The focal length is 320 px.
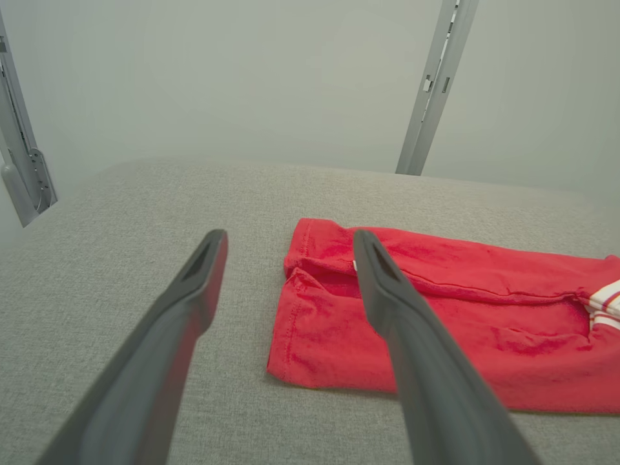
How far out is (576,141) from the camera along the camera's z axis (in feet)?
2.744

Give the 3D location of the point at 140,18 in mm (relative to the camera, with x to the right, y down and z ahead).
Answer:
(-362, -462, 618)

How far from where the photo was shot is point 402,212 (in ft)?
1.344

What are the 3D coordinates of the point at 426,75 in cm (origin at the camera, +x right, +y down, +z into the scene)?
(26.7, -36.1, 73.1)

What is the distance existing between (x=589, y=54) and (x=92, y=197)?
1.038 metres

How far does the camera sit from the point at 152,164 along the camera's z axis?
1.572 ft

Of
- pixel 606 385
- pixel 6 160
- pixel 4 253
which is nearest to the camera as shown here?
pixel 606 385

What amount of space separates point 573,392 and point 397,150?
685 millimetres

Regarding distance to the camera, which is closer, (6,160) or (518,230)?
(518,230)

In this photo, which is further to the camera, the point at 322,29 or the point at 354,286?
the point at 322,29

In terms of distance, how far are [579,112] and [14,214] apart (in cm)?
139.5

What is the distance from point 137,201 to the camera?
36.8cm

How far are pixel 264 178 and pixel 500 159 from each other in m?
0.702

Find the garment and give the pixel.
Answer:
(447,323)

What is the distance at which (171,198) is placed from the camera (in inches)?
14.87

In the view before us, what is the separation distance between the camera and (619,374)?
23.9cm

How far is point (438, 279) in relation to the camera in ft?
0.955

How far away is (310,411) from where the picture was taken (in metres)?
0.206
